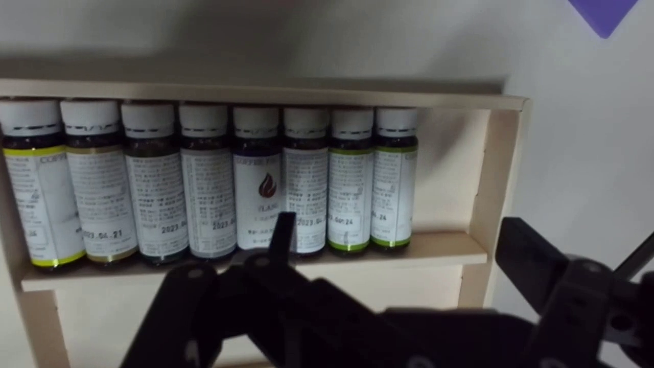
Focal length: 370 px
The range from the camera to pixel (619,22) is 0.22 m.
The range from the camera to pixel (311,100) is 0.18 m.
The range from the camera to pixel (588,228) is 0.26 m.
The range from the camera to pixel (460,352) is 0.08 m.
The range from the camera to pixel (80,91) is 0.16 m.
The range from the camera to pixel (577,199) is 0.25 m.
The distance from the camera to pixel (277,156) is 0.19 m.
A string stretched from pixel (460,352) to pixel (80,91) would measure 0.17 m.
